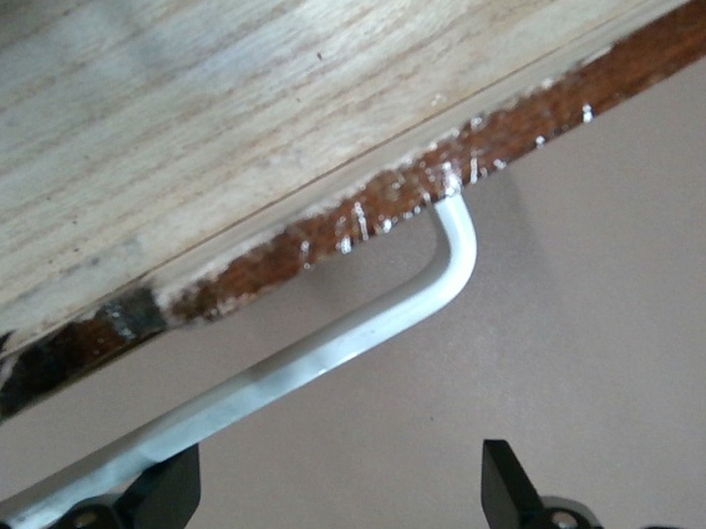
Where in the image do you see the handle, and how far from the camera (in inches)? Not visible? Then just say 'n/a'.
(x=343, y=340), 5.1 inches
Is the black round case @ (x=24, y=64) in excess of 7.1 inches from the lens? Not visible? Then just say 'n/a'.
n/a
